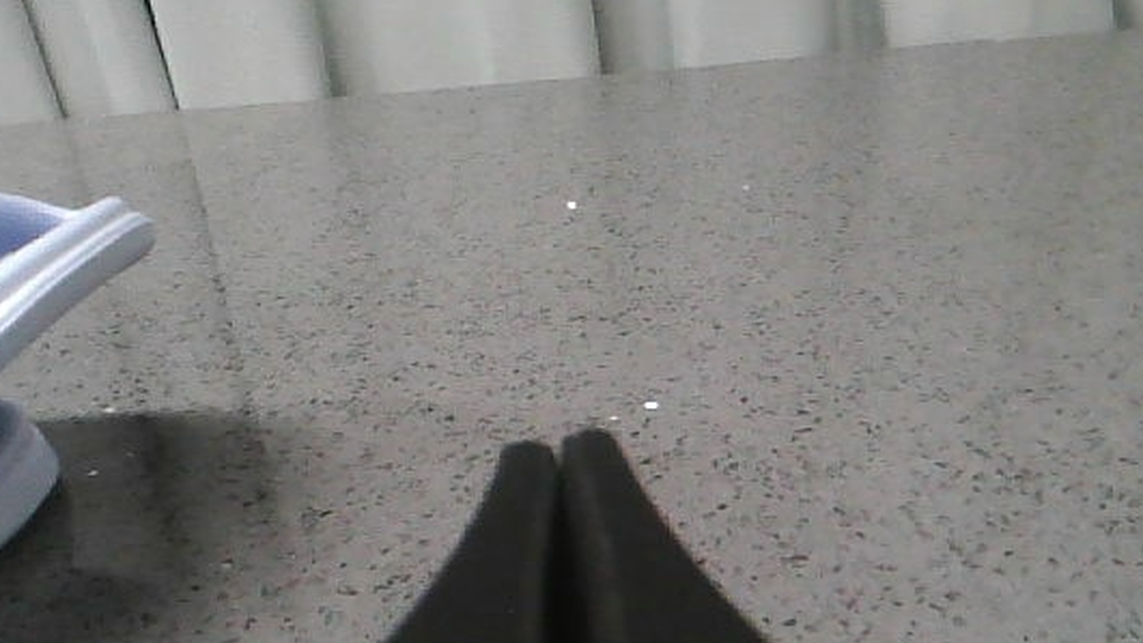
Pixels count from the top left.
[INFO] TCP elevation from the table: 3.5 inches
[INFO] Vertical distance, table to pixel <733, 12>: 1.2 inches
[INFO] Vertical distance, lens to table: 6.5 inches
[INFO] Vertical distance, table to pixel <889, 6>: 0.9 inches
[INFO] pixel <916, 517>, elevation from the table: 0.0 inches
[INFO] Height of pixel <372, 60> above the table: 0.7 inches
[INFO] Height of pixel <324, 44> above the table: 1.2 inches
